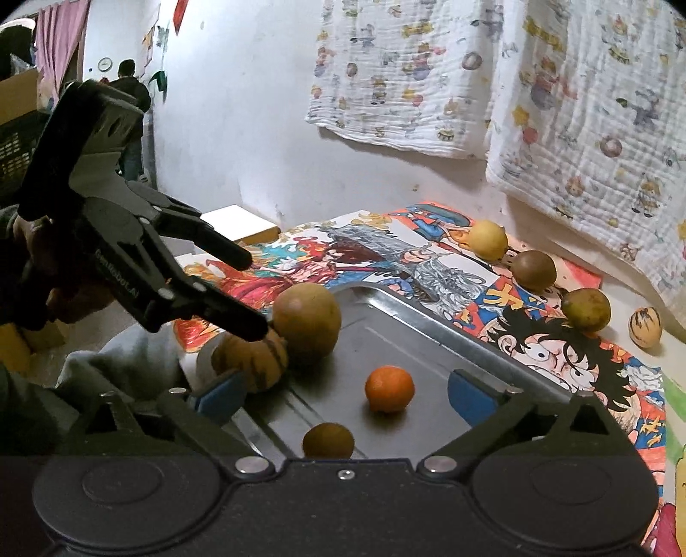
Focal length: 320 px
the spot at pixel (245, 186) further than 500 mm from cam
Yes or no?
Yes.

Where along the depth axis is the spot at pixel (476, 200), counting from the camera in mm? Digits only.
536

Need to know the nearer one: the spot at pixel (242, 155) or the spot at pixel (155, 166).
spot at pixel (242, 155)

Which one is deeper in the image, the spot at pixel (540, 329) or the spot at pixel (188, 231)?
spot at pixel (540, 329)

Taking depth into account, what's the distance between the spot at pixel (245, 186) and the spot at pixel (540, 329) in mm? Digits only.
1181

Tell me the distance from the viewpoint to the spot at pixel (462, 175). Answer in mm. Digits only.
537

